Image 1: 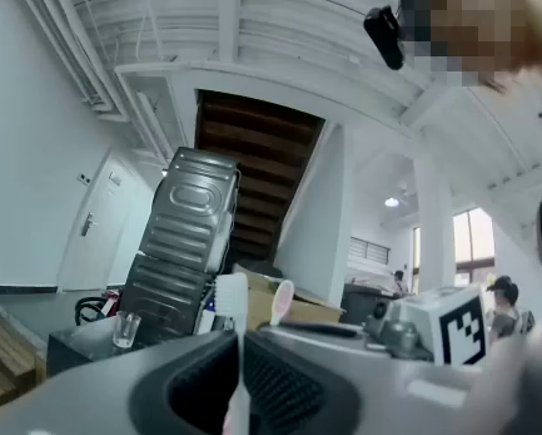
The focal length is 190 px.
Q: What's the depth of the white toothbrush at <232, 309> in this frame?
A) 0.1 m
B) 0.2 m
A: A
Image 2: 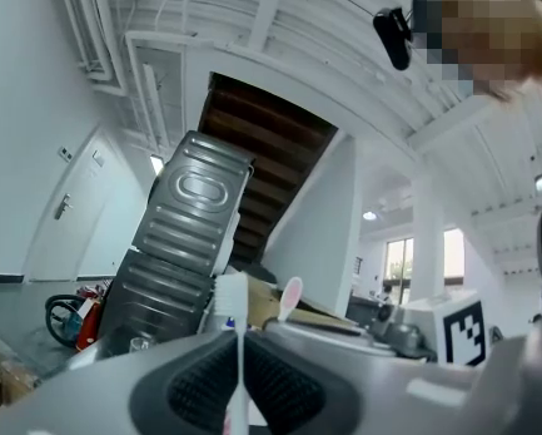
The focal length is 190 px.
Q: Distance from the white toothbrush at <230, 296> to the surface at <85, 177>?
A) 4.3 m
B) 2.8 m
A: B
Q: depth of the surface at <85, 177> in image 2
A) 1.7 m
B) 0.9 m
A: A
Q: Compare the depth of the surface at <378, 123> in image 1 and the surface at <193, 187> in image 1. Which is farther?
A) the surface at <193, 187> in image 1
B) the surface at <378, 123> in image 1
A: B
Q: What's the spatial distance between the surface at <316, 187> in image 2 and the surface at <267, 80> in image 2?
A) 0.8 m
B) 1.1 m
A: B
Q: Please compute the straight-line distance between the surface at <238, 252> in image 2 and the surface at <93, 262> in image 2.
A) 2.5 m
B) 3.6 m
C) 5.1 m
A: A
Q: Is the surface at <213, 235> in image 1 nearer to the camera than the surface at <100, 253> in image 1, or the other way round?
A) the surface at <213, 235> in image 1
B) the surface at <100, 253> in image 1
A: A
